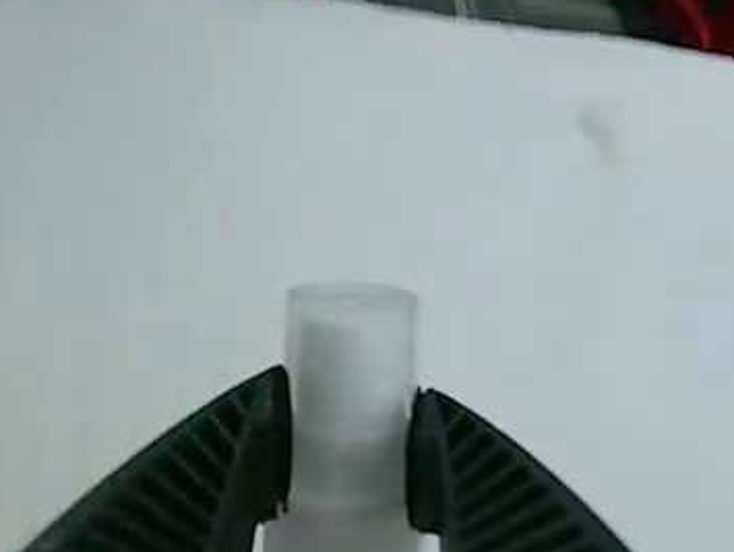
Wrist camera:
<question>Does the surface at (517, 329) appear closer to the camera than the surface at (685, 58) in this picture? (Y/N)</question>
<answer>Y</answer>
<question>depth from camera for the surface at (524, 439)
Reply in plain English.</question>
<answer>It's 363 mm away.</answer>
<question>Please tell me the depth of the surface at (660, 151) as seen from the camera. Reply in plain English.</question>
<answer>Maybe 452 mm.</answer>
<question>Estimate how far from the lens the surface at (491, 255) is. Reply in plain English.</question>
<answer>Estimated at 399 mm.</answer>
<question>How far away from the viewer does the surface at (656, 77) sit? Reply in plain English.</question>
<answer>The surface at (656, 77) sits about 474 mm away.</answer>
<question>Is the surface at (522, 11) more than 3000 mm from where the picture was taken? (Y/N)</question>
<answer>N</answer>
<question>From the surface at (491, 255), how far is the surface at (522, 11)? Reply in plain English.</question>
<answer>Looks like 1097 mm.</answer>
